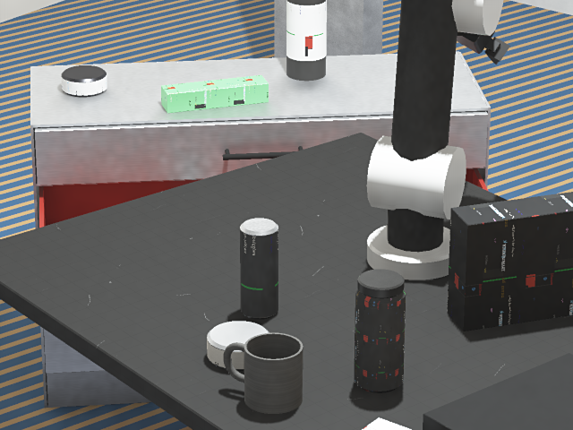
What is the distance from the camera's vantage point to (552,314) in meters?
2.953

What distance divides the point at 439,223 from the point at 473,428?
541mm

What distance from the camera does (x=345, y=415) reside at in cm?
270.6

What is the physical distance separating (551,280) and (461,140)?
1.024 metres

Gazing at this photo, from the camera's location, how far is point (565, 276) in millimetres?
2934

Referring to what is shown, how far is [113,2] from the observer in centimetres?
630.5

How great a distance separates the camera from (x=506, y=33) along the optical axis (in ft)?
19.873

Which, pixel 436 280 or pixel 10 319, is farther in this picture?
pixel 10 319

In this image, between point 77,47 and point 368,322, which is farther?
point 77,47

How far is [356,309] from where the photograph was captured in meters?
2.727

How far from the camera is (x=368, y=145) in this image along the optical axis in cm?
353.2

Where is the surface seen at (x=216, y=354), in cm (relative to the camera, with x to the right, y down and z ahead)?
(-9.3, 18.4, 281.1)

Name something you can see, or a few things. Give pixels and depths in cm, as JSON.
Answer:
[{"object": "can", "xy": [259, 268], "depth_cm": 291.3}, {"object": "jar", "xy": [380, 331], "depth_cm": 271.5}]

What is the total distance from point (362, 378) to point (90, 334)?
1.310ft

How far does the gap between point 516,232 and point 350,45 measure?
2.124m

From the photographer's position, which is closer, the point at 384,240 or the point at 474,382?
the point at 474,382

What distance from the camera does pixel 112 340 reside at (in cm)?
289.1

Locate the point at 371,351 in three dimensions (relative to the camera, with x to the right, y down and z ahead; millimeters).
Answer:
(109, 175, 2730)
